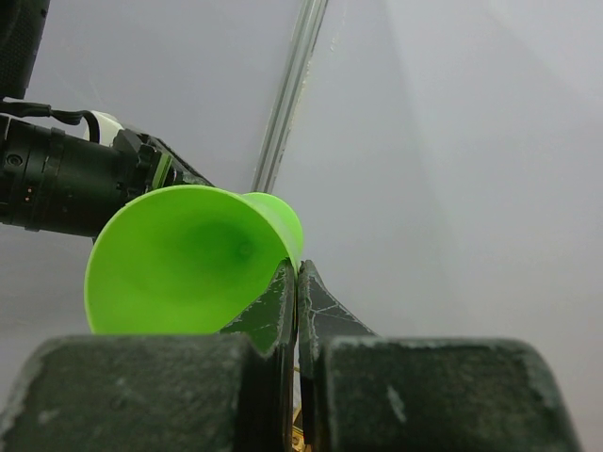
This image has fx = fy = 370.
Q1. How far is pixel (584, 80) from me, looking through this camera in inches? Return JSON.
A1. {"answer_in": 16.0}

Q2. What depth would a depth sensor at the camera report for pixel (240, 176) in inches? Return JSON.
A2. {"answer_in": 29.1}

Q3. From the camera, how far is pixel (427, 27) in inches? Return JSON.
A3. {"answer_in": 20.9}

